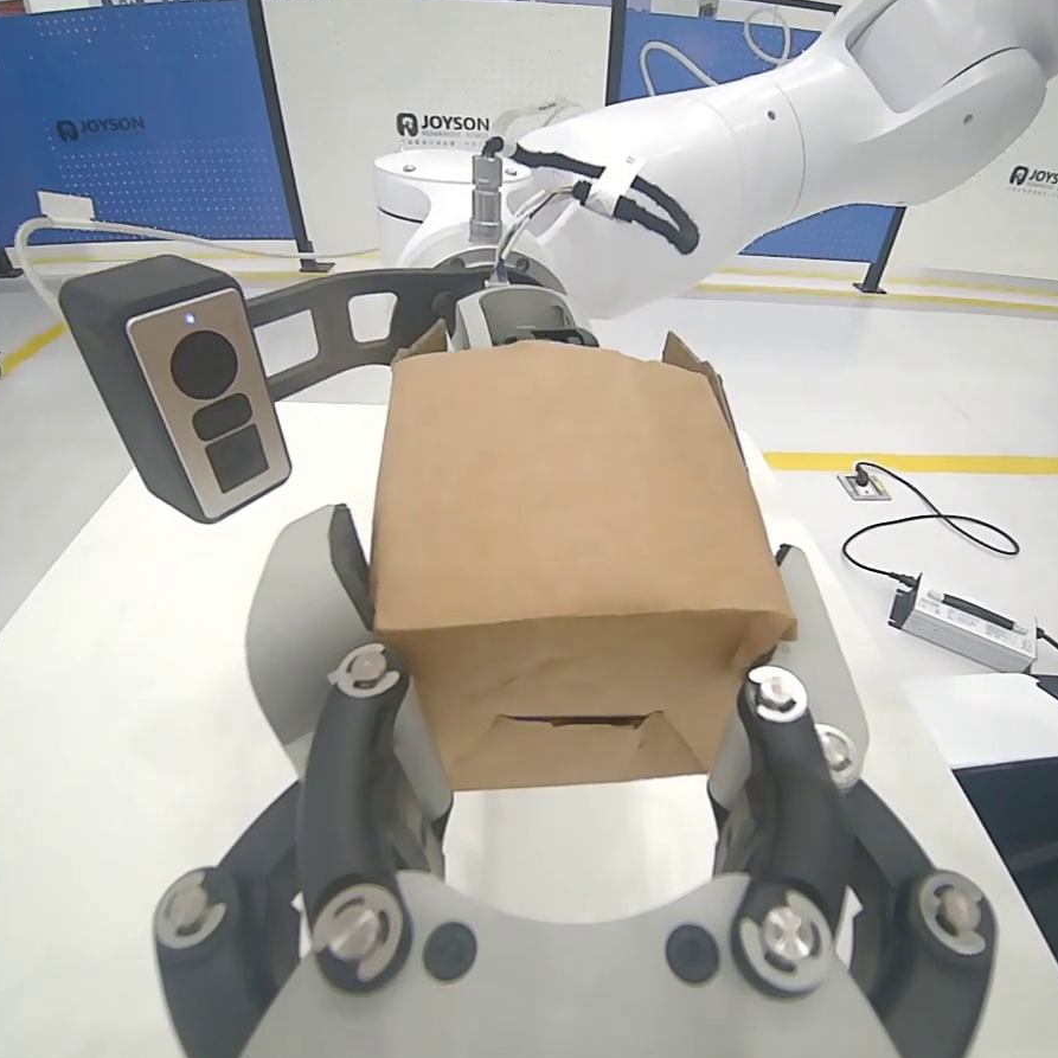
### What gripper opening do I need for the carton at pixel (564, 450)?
2.9 inches

